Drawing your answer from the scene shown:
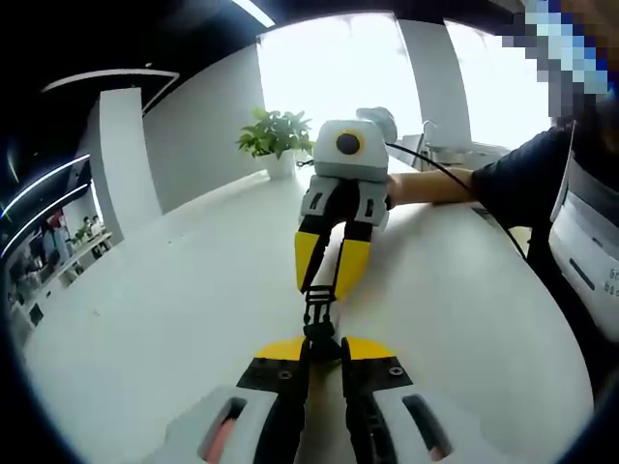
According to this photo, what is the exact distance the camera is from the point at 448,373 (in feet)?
0.287

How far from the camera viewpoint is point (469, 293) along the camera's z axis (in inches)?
5.51

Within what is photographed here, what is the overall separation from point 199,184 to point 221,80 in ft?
4.991

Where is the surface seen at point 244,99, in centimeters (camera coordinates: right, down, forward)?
(-91.5, -178.9, 195.5)

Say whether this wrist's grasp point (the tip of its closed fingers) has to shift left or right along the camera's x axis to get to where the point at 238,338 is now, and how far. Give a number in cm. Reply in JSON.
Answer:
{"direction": "left", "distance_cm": 6.1}

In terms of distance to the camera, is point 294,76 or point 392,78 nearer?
point 392,78

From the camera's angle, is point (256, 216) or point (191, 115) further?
point (191, 115)

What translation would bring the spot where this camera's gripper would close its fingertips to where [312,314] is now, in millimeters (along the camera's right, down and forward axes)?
(-1, 2, 20)

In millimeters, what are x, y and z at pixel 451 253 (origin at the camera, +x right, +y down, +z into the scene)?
(151, 12, 197)

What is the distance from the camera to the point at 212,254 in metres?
0.286

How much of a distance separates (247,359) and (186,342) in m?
0.066

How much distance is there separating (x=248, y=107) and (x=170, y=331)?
2657mm

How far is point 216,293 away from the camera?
199 millimetres

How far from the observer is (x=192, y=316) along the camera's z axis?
0.167m

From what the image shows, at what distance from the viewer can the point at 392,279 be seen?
0.181 metres

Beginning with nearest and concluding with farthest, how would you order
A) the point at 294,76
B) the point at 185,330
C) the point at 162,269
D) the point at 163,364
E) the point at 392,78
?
1. the point at 163,364
2. the point at 185,330
3. the point at 162,269
4. the point at 392,78
5. the point at 294,76

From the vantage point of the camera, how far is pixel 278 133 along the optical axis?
2.572 ft

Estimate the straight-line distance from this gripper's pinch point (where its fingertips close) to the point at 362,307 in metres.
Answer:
0.050

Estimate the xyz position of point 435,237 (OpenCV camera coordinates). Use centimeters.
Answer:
(15.2, -0.8, 23.5)

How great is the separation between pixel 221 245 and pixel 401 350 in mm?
303

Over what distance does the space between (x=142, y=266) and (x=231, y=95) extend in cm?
264.4

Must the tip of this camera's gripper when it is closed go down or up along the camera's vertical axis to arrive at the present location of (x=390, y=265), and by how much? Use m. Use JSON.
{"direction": "up", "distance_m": 0.028}

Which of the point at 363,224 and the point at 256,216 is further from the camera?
the point at 256,216

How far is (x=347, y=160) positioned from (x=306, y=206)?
0.056m

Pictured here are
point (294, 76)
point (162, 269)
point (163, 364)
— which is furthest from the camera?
point (294, 76)

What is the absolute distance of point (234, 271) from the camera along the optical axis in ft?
0.773

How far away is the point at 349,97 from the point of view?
1820 mm
